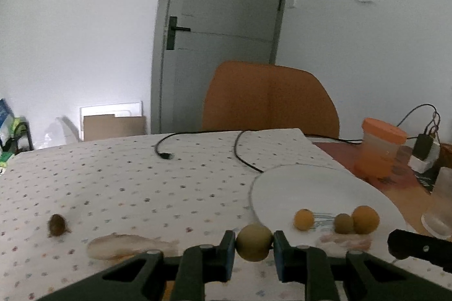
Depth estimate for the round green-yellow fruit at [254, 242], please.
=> 13.6 centimeters
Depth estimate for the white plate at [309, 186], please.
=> 34.5 centimeters
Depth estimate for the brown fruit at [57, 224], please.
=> 19.8 centimeters
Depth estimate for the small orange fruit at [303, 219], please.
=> 27.3 centimeters
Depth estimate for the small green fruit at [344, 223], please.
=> 27.4 centimeters
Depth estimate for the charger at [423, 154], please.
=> 53.0 centimeters
